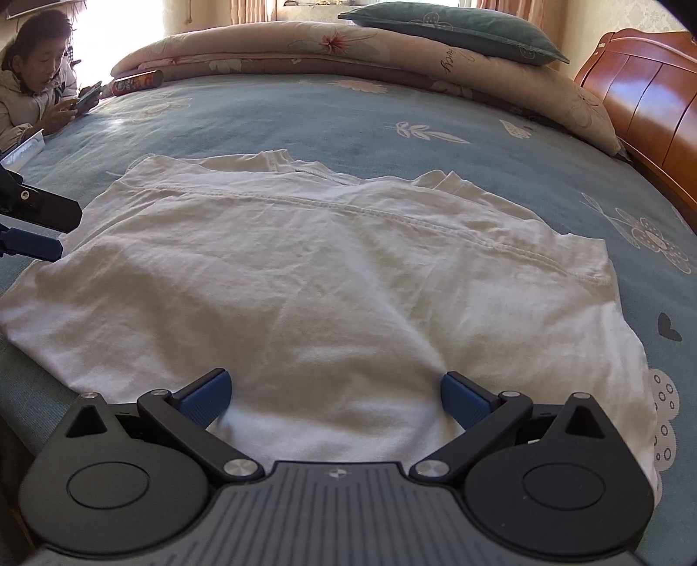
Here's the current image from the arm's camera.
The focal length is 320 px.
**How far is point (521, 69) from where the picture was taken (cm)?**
63.5 cm

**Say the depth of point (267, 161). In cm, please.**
29.6 cm

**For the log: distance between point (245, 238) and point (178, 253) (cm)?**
4.5 cm

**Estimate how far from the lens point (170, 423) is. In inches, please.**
2.7 in

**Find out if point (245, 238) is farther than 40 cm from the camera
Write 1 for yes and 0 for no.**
0

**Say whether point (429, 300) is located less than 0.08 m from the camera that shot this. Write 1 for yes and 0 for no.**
0

